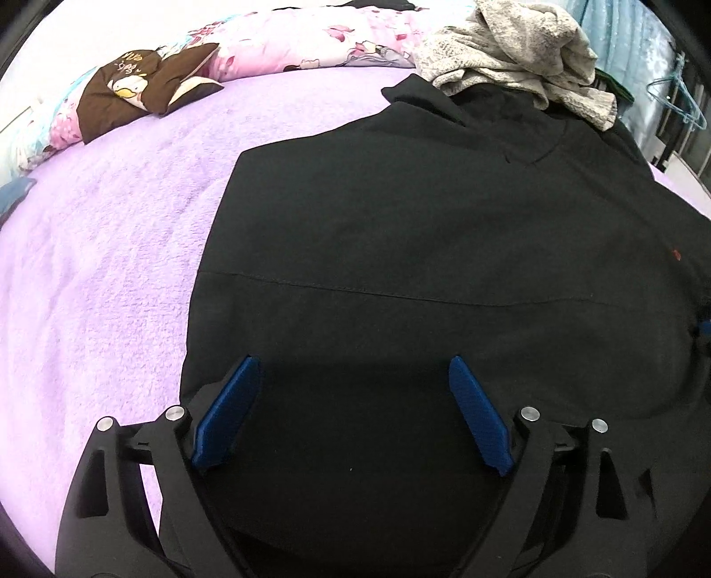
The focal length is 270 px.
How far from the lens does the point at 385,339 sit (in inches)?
4.69

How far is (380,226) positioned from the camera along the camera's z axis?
145 mm

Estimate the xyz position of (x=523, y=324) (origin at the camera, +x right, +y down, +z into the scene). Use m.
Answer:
(0.086, 0.017, 0.118)

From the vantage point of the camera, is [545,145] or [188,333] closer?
[188,333]

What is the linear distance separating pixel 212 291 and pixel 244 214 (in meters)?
0.056

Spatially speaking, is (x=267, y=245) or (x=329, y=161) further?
(x=329, y=161)

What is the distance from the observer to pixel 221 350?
117mm

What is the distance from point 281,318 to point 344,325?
0.030 m

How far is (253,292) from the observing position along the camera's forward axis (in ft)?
0.433

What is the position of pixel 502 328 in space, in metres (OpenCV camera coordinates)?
(0.073, 0.018, 0.119)

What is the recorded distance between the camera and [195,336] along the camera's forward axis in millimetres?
121

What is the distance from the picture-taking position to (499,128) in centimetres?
22.8

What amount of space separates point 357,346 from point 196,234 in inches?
5.75

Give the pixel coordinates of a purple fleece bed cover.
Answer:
[97, 248]

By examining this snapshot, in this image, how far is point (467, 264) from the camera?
134mm

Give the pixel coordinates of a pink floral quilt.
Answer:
[302,40]

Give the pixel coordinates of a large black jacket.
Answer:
(422, 231)

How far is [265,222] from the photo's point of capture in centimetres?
15.3

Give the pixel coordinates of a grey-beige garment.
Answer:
[520,58]

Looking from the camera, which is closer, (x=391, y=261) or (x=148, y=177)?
(x=391, y=261)

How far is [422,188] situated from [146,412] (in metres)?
0.206
